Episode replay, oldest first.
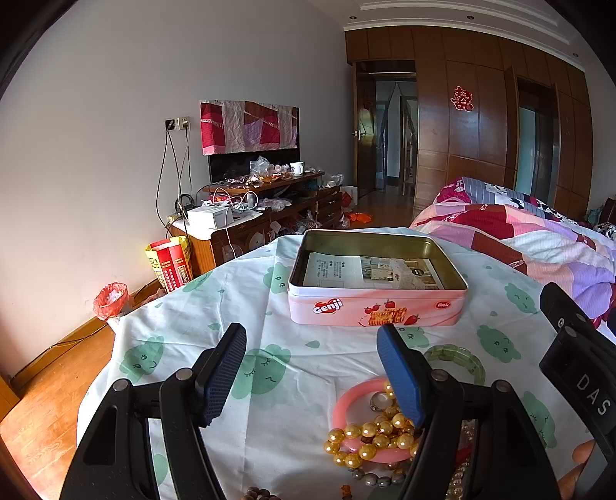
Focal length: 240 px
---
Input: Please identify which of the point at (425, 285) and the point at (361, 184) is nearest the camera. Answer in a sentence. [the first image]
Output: Of the point at (425, 285) and the point at (361, 184), the camera is closer to the point at (425, 285).
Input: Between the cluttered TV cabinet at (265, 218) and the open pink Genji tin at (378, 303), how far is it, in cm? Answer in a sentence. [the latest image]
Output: The distance separating the open pink Genji tin at (378, 303) and the cluttered TV cabinet at (265, 218) is roughly 125.0 cm.
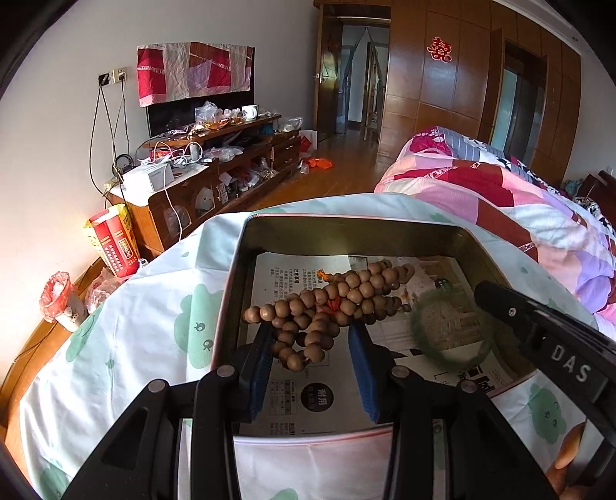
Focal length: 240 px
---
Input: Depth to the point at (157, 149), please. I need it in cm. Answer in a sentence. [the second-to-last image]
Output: The camera is separated from the point at (157, 149) by 107.3 cm.
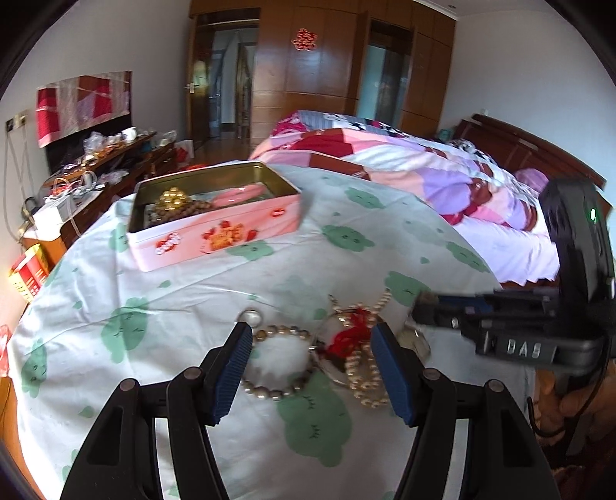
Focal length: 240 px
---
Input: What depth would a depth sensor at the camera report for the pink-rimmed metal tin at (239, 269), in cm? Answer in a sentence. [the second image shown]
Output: The range from the camera to the pink-rimmed metal tin at (239, 269) is 14.6 cm.
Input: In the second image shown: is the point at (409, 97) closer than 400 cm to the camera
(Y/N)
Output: Y
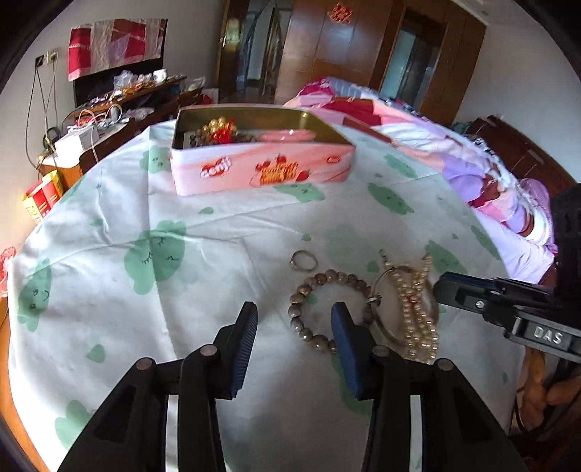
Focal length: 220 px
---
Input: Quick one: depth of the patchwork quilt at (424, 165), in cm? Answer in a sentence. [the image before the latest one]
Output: The image puts the patchwork quilt at (424, 165) at a depth of 67.6 cm.
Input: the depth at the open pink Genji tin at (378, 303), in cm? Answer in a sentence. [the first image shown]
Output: The z-distance from the camera to the open pink Genji tin at (378, 303) is 23.1 cm.
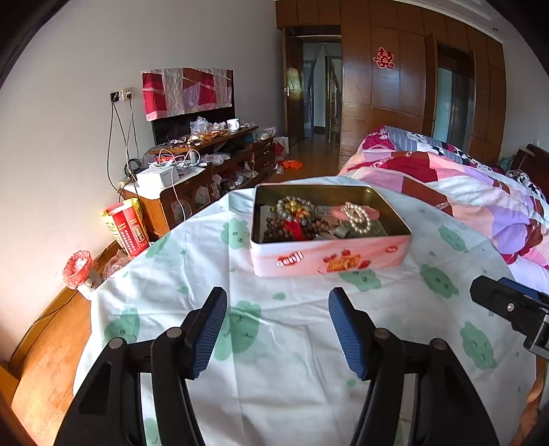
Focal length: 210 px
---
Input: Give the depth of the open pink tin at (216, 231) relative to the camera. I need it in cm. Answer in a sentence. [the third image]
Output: The depth at the open pink tin at (216, 231) is 23.2 cm.
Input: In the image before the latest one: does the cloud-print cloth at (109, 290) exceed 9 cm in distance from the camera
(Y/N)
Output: Y
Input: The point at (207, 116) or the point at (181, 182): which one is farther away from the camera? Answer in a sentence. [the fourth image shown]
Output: Of the point at (207, 116) and the point at (181, 182), the one sitting further away is the point at (207, 116).
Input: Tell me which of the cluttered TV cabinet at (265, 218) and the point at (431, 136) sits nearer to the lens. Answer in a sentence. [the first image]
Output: Of the cluttered TV cabinet at (265, 218) and the point at (431, 136), the one in front from the camera's view is the cluttered TV cabinet at (265, 218).
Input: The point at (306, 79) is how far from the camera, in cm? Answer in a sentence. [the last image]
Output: Along the camera's viewing axis, the point at (306, 79) is 325.4 cm out.
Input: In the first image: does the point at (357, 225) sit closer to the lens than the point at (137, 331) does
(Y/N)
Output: N
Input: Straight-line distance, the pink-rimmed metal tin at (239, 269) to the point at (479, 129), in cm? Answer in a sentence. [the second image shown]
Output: As the crow flies, the pink-rimmed metal tin at (239, 269) to the point at (479, 129) is 316.8 cm.
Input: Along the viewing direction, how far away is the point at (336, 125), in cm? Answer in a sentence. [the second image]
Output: The depth at the point at (336, 125) is 336.9 cm.
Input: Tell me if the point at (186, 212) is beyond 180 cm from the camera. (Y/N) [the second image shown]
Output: N
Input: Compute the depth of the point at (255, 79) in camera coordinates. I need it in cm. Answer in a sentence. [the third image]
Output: The point at (255, 79) lies at roughly 228.9 cm from the camera.
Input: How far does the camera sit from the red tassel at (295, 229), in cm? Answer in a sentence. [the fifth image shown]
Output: The z-distance from the camera to the red tassel at (295, 229) is 26.1 cm.
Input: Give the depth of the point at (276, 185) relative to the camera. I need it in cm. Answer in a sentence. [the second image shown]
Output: Judging by eye, the point at (276, 185) is 174.4 cm from the camera.
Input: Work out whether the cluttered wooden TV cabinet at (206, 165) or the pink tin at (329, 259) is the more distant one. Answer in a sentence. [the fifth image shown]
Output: Ranking the cluttered wooden TV cabinet at (206, 165) and the pink tin at (329, 259) by depth, the farther comes out as the cluttered wooden TV cabinet.
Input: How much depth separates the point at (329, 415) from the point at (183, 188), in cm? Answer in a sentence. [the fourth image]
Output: The depth gap between the point at (329, 415) and the farther point at (183, 188) is 9.2 cm.
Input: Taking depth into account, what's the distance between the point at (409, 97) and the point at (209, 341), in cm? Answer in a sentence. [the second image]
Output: Going straight from the point at (409, 97) to the point at (209, 341) covers 311.3 cm.
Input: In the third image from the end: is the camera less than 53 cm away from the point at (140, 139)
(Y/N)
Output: N
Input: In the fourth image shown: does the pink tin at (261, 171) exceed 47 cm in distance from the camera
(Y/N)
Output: N
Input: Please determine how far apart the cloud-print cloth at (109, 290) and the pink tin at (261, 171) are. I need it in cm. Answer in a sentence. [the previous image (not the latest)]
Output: The real-world distance between the cloud-print cloth at (109, 290) and the pink tin at (261, 171) is approximately 17.1 cm.
